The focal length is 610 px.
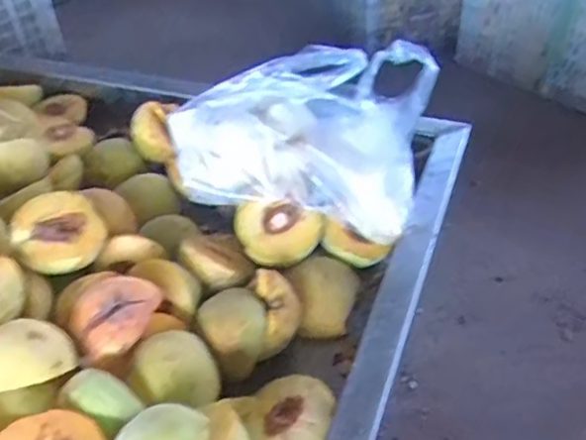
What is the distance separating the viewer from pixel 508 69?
1.17 m

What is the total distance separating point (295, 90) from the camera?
0.49 metres

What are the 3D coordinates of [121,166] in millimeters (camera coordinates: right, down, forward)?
(-168, -52, 594)

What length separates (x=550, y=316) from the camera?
34.41 inches

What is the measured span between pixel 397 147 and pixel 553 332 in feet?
1.77

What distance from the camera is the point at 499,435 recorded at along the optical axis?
80.1 centimetres

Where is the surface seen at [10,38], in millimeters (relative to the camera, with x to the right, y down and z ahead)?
(-752, -483, 1612)

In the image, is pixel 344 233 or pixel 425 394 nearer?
pixel 344 233

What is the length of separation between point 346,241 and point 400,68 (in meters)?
0.15

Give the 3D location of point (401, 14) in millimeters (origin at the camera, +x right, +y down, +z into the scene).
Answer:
(250, -474, 1399)

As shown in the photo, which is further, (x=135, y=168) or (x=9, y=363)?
(x=135, y=168)

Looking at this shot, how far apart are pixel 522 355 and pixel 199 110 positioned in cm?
58.8

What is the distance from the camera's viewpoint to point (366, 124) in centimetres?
47.8

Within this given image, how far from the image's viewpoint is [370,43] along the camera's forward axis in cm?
141.5

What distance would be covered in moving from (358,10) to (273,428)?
1.20 m

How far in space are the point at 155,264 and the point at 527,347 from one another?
60.0 cm

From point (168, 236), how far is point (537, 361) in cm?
58.0

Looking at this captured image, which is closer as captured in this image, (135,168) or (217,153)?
(217,153)

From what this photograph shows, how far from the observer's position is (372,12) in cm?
135.8

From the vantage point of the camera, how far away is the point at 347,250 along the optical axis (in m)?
0.47

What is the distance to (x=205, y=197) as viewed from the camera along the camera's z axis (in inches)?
19.79

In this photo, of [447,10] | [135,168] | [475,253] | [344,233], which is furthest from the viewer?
[447,10]

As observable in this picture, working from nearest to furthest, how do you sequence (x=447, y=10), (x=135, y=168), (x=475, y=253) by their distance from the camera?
(x=135, y=168) → (x=475, y=253) → (x=447, y=10)
